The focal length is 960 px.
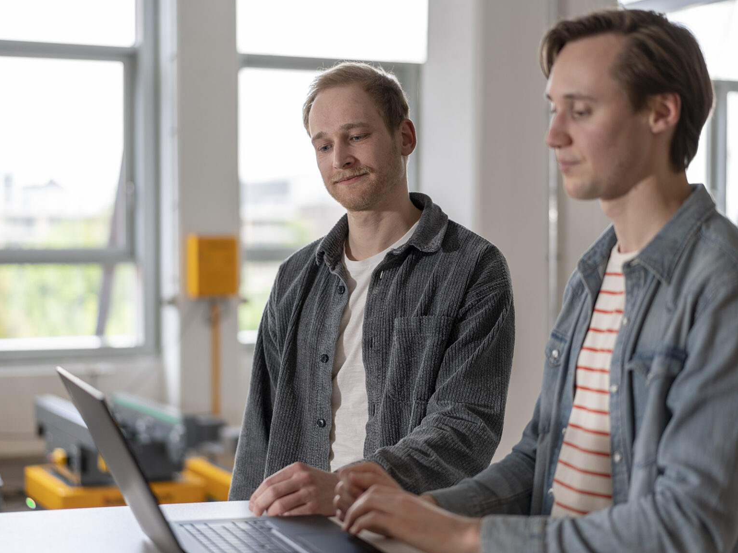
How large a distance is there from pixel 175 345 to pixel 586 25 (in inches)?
187

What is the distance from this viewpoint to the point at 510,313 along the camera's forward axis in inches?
72.6

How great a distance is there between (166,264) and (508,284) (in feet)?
14.2

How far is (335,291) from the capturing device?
6.53 ft

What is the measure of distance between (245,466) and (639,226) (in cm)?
111

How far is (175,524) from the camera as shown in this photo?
4.52 feet

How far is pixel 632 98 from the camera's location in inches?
47.3

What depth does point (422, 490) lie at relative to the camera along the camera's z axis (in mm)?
1616

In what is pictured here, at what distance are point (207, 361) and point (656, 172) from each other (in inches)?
186

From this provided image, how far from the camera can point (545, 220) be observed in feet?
15.0

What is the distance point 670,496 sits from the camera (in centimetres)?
105

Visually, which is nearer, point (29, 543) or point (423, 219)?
point (29, 543)

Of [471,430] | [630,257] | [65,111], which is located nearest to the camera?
[630,257]

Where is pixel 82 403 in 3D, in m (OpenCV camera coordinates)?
(-0.38, 0.17, 1.29)

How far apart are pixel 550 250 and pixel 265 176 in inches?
89.3

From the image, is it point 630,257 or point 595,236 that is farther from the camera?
point 595,236

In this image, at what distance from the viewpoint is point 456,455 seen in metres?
1.67

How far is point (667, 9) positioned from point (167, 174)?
306cm

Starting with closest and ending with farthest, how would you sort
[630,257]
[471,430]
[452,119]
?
[630,257] → [471,430] → [452,119]

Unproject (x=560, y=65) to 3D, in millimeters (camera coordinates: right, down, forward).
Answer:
(254, -280, 1264)

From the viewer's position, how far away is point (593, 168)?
1.21 metres

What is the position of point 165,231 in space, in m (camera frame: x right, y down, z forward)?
(-1.24, -0.28, 5.88)

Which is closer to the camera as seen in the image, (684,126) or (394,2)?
(684,126)
